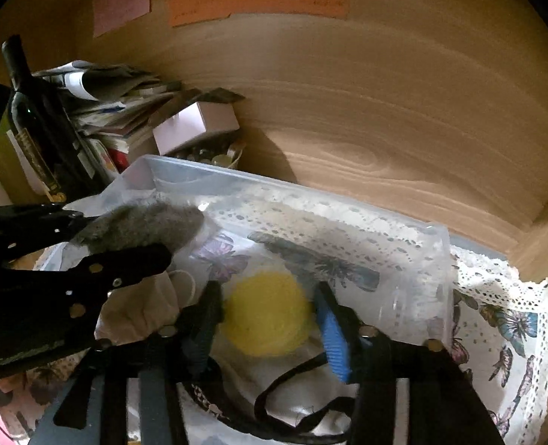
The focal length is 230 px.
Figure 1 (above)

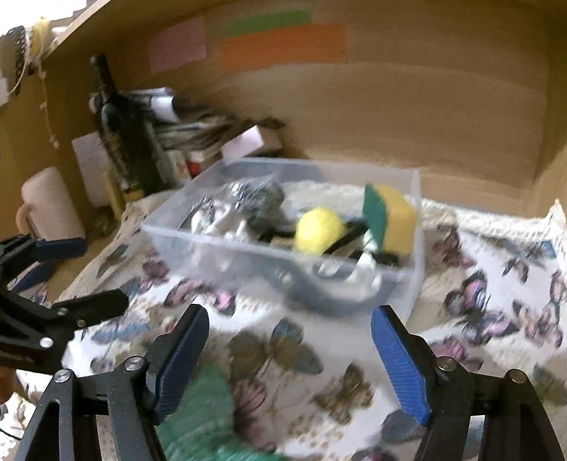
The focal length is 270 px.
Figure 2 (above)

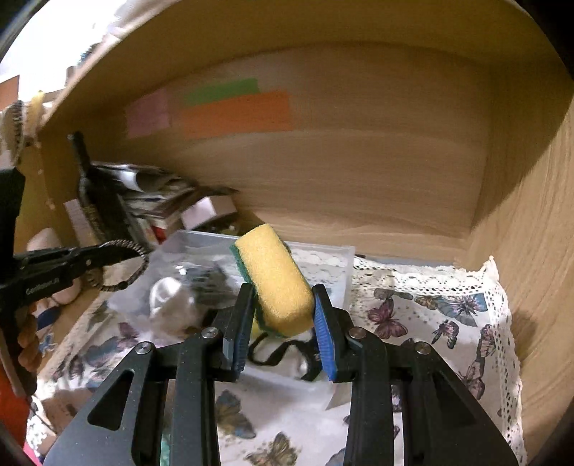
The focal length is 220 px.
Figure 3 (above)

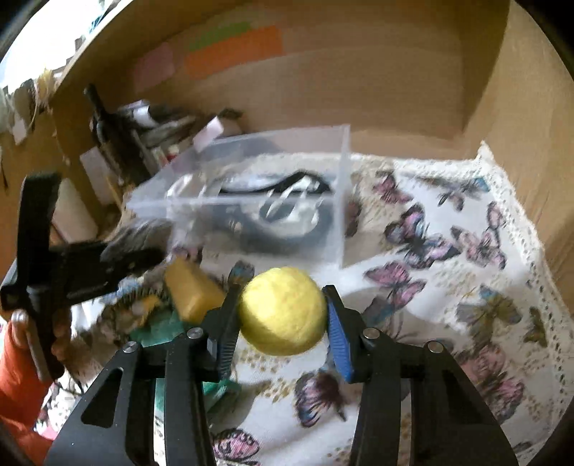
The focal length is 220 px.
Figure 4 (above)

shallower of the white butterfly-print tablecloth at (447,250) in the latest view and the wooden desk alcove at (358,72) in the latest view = white butterfly-print tablecloth
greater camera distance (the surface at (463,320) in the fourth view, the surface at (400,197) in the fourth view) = surface at (400,197) in the fourth view
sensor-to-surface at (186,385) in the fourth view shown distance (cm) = 5.0
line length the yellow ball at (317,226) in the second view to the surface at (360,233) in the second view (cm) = 4.0
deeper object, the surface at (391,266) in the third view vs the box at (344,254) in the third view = surface at (391,266) in the third view
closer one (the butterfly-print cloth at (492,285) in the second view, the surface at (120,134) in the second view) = butterfly-print cloth at (492,285) in the second view
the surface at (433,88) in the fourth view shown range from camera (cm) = 24.2
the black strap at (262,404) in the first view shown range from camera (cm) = 9.8
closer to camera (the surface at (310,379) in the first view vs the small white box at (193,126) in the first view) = surface at (310,379) in the first view
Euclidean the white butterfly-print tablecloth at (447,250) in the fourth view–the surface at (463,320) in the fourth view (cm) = 7.3
